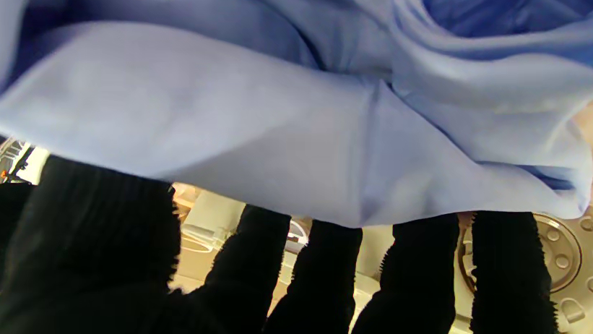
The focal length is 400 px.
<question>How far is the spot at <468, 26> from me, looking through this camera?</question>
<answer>0.079 m.</answer>
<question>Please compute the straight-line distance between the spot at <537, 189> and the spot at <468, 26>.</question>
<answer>0.037 m.</answer>
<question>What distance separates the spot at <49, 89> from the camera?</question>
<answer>0.059 m.</answer>
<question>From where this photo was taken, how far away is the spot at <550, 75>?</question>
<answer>0.067 m.</answer>
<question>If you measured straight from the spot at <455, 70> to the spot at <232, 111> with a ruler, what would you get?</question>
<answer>0.040 m.</answer>
